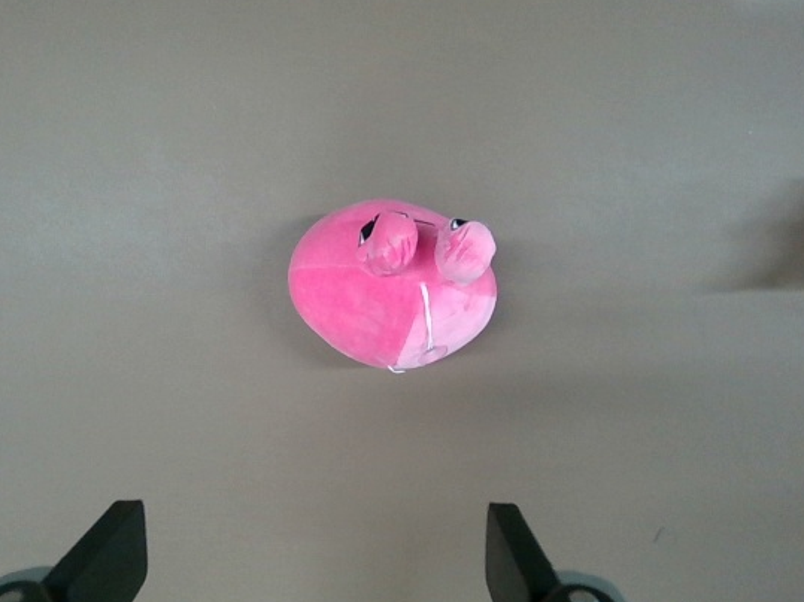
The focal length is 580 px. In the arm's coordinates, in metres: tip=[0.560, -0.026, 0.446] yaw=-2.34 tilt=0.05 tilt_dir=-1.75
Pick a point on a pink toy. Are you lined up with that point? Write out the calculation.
Pink toy: at (393, 282)
Going straight down, the gripper lands at: (326, 352)
Error right in the image: about 0.057 m
Error up in the image: about 0.072 m
Image right, in the arm's axes = (cos(yaw), sin(yaw)) = (cos(-2.34), sin(-2.34)) = (-0.696, -0.718)
Image up, in the arm's axes = (-sin(yaw), cos(yaw)) = (0.718, -0.696)
Move = error right * image right + error up * image up = 0.057 * (-0.696, -0.718) + 0.072 * (0.718, -0.696) = (0.012, -0.091) m
New position = tip + move = (0.560, -0.026) + (0.012, -0.091) = (0.572, -0.117) m
Distance to move = sqrt(0.012^2 + (-0.091)^2) = 0.092 m
Lined up (within 0.02 m)? 0.092 >= 0.02, so no
